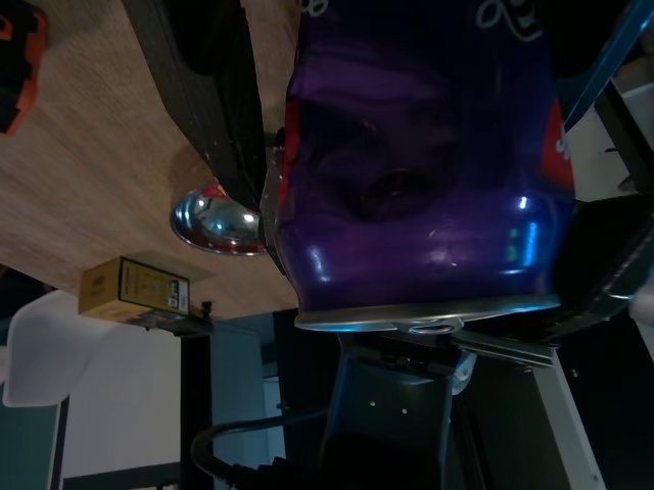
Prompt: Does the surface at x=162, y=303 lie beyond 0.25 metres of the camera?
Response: yes

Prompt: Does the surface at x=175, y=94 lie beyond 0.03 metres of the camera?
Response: yes

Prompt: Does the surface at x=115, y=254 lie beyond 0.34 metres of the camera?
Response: yes

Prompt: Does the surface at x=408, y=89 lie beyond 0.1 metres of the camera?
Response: no

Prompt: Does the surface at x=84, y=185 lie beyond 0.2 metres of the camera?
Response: yes

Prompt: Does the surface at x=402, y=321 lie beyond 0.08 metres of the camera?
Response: no

